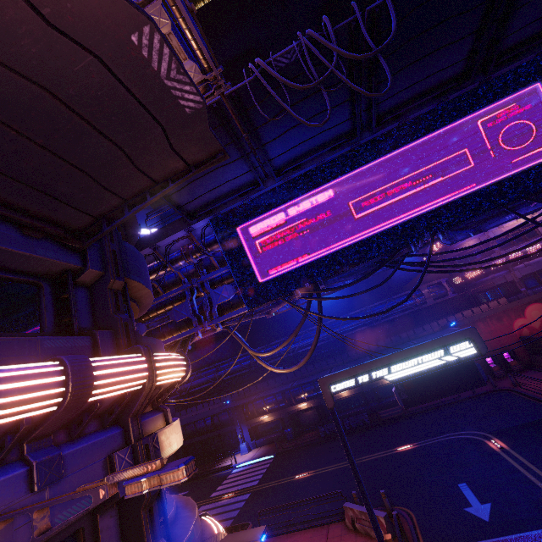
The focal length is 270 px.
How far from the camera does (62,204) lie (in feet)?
18.3

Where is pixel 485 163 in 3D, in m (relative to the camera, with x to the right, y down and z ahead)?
(7.88, -3.93, 9.95)

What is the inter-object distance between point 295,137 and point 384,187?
157 inches

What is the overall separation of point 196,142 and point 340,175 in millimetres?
7086

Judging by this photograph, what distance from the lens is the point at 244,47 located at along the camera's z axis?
191 feet

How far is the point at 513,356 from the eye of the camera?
26.3 meters

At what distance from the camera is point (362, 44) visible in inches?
2296

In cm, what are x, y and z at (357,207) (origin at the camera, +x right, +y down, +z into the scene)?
(347, -252, 1084)

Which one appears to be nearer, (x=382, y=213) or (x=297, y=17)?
(x=382, y=213)

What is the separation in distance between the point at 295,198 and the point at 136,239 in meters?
6.80

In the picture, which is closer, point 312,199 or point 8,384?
point 8,384

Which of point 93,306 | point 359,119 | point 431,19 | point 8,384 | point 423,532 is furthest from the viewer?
point 423,532

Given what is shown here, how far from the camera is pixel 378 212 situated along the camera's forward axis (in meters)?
10.7

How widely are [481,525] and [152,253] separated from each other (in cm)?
1823

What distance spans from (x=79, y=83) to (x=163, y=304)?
11274 millimetres

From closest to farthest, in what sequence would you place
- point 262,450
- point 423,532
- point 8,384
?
point 8,384
point 423,532
point 262,450

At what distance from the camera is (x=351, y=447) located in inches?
902

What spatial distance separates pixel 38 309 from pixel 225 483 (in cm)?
2704

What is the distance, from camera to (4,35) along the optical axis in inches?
124

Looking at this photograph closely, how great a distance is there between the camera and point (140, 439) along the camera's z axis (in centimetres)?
575

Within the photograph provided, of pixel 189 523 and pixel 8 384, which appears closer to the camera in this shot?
pixel 8 384

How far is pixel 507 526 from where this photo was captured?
1034cm

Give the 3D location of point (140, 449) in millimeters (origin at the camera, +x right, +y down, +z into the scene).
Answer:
(-2678, 3649, 5547)
